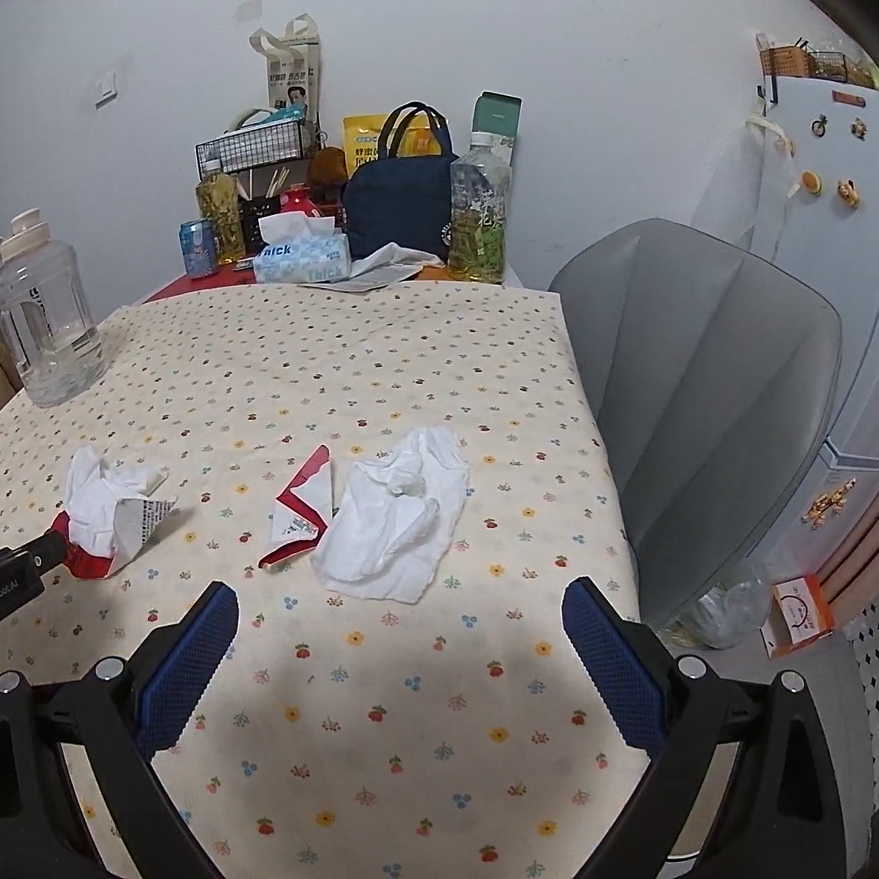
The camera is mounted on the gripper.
> To centre the tissue box at (301, 261) in a zoomed-in view, which direction should the image itself be dragged, left or right? Format: JSON
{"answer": "right"}
> To spot the tissue box at (301, 261) near the beginning of an edge-to-edge sweep of the photo, should the sweep begin at the left or right edge? Format: JSON
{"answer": "left"}
